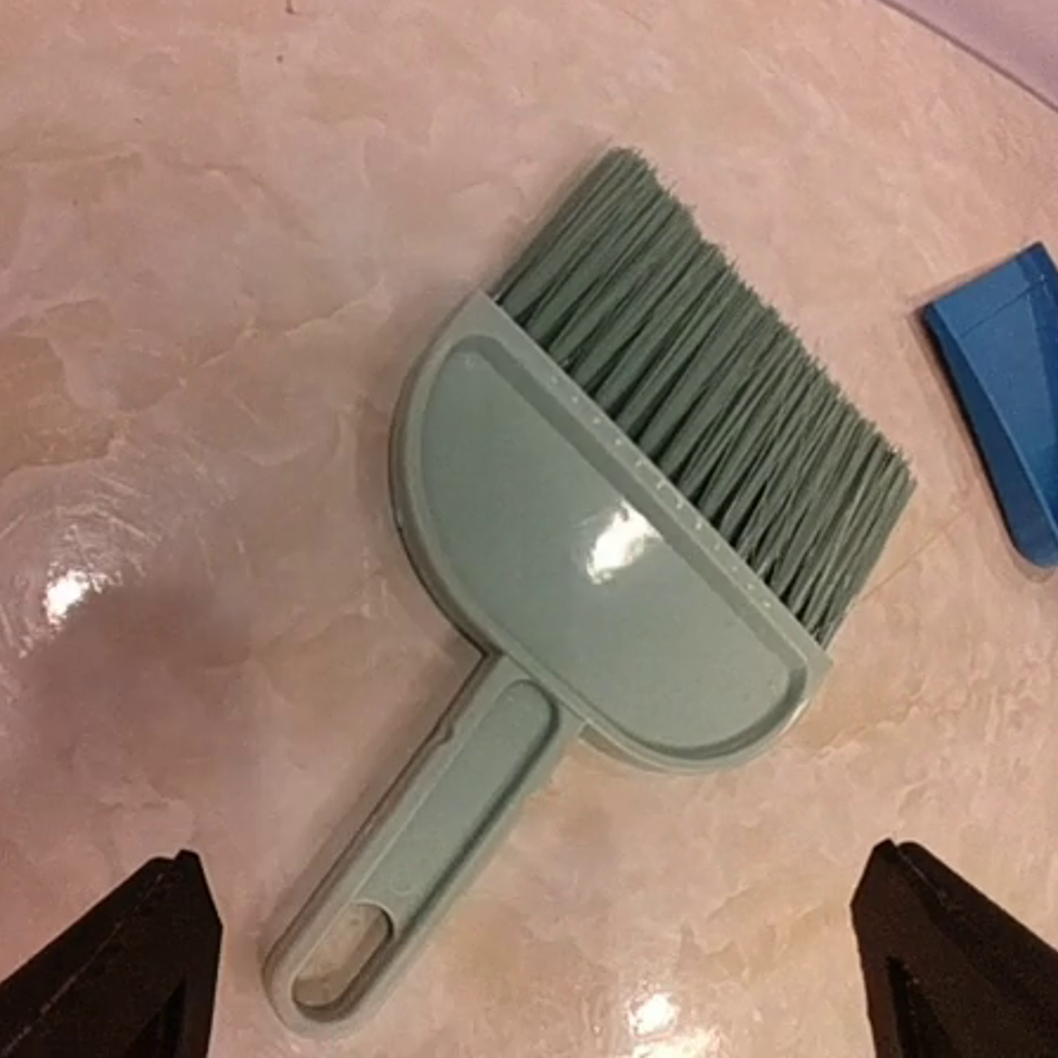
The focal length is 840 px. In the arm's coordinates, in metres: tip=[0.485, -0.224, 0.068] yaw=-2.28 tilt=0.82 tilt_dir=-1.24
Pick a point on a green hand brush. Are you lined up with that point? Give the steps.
Green hand brush: pixel (649, 507)
Spot straight below the gripper: (383, 834)
Error right in the picture ≈ 0.060 m
Error up in the picture ≈ 0.066 m
Picture right, in the arm's axes = (cos(yaw), sin(yaw)) = (cos(-2.28), sin(-2.28)) = (-0.651, -0.759)
Picture up, in the arm's axes = (-sin(yaw), cos(yaw)) = (0.759, -0.651)
Move = error right × picture right + error up × picture up = 0.060 × (-0.651, -0.759) + 0.066 × (0.759, -0.651) = (0.011, -0.089) m
Goal = tip + move = (0.485, -0.224) + (0.011, -0.089) = (0.496, -0.313) m
Length of the move = √(0.011² + (-0.089)²) = 0.090 m
Lined up (within 0.02 m)? 0.090 ≥ 0.02, so no
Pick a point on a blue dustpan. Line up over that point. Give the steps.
Blue dustpan: pixel (1049, 413)
Spot straight below the gripper: (383, 834)
Error right in the picture ≈ 0.267 m
Error up in the picture ≈ 0.119 m
Picture right, in the arm's axes = (cos(yaw), sin(yaw)) = (cos(-2.28), sin(-2.28)) = (-0.651, -0.759)
Picture up, in the arm's axes = (-sin(yaw), cos(yaw)) = (0.759, -0.651)
Move = error right × picture right + error up × picture up = 0.267 × (-0.651, -0.759) + 0.119 × (0.759, -0.651) = (-0.083, -0.280) m
Goal = tip + move = (0.485, -0.224) + (-0.083, -0.280) = (0.402, -0.504) m
Length of the move = √((-0.083)² + (-0.280)²) = 0.292 m
Lined up before the move (within 0.02 m)? 0.292 ≥ 0.02, so no
